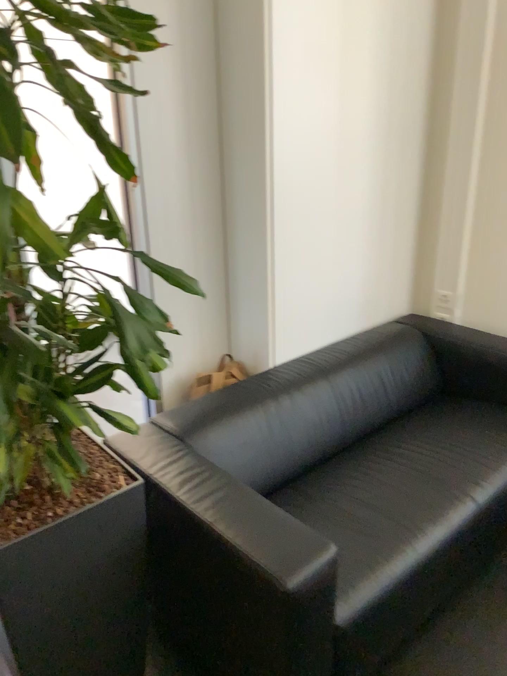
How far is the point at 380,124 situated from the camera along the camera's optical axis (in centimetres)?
251

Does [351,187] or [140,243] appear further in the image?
[351,187]

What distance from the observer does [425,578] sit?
6.04ft

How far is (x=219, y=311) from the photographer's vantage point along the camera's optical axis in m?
2.40

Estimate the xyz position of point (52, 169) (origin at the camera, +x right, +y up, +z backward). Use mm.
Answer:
(-1348, 1092, -3783)

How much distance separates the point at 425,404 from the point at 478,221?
0.86 m

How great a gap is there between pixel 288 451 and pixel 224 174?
110cm

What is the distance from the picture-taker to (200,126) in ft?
7.00

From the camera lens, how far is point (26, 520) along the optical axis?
1.31m

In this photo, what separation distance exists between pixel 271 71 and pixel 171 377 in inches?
49.0

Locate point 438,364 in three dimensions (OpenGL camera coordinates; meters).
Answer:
(0.87, -0.16, -2.62)

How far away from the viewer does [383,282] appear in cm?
284

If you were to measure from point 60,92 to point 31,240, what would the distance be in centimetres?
46

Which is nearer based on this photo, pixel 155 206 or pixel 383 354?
pixel 155 206

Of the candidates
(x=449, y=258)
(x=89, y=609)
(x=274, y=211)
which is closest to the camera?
(x=89, y=609)

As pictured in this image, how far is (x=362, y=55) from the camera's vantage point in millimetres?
2303

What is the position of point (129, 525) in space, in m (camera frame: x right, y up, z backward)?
(-0.32, -0.51, -1.48)

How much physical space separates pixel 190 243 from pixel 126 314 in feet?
3.47

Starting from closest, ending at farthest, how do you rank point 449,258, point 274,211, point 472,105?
1. point 274,211
2. point 472,105
3. point 449,258

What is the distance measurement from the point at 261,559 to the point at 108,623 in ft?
1.80

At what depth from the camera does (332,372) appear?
7.58ft

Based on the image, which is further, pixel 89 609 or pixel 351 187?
pixel 351 187

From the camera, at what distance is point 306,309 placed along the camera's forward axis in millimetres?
2453
